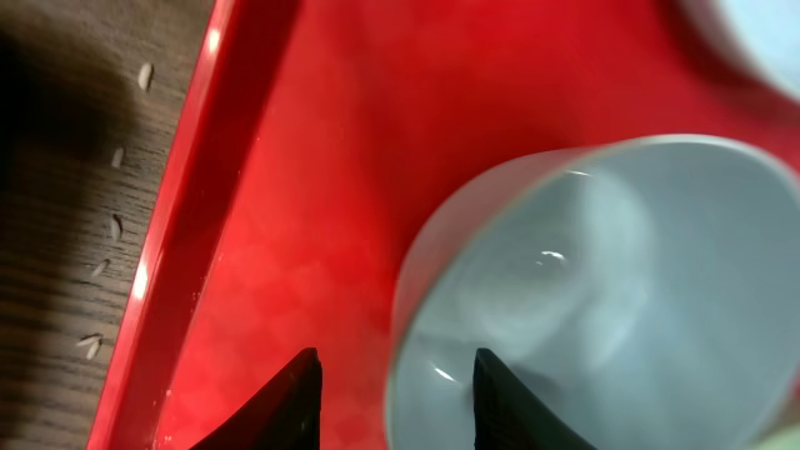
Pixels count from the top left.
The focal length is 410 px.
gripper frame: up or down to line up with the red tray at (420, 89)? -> up
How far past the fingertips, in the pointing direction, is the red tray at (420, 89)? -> 4.8cm
